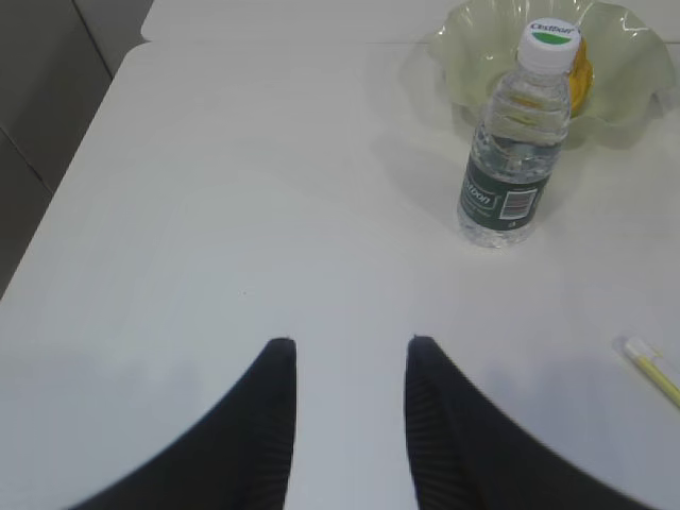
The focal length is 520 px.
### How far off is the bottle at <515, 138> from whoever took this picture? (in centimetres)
The bottle at <515, 138> sits about 33.3 cm away.

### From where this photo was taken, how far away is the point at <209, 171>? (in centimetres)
The camera is 48.3 cm from the point at <209, 171>.

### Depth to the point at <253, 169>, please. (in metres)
Close to 0.482 m.

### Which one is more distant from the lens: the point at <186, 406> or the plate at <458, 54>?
The plate at <458, 54>, it's more distant.

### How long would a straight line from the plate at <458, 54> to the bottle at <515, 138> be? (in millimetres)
Straight line: 219 mm.

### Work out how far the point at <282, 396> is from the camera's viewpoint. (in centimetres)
The point at <282, 396> sits about 9.7 cm away.

